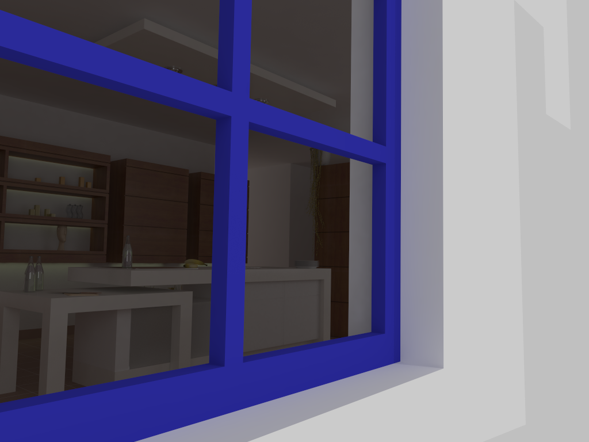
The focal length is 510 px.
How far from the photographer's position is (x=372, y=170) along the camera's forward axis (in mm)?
945

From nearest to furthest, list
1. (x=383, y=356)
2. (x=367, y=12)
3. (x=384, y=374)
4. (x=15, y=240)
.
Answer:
(x=384, y=374) → (x=383, y=356) → (x=367, y=12) → (x=15, y=240)

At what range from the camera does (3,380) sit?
3.25 meters

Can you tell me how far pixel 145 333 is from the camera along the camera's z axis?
3.43m

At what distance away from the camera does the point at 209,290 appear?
4.23 meters

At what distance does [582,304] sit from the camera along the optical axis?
1.81 meters

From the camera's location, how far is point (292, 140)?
0.76m

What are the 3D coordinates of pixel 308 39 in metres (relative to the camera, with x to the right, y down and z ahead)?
(0.10, -1.33, 3.75)

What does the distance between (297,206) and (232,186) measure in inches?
322

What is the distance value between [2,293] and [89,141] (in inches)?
118

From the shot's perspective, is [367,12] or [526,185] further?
[526,185]

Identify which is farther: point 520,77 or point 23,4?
point 23,4

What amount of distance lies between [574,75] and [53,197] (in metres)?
5.16

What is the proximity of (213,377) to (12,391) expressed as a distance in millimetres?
3324

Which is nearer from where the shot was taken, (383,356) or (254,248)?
(383,356)

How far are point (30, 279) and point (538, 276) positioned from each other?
3.02 m

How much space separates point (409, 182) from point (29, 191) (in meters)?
5.28

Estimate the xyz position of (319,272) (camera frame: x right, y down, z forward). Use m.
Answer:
(0.23, 0.48, 4.72)

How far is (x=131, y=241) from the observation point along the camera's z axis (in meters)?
5.88

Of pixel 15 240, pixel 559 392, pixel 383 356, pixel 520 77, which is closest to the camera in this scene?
pixel 383 356

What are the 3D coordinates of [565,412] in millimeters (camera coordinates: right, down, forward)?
(831, 586, 1562)

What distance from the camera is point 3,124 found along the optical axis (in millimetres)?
5210

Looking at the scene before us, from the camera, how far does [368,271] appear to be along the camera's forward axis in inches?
39.5
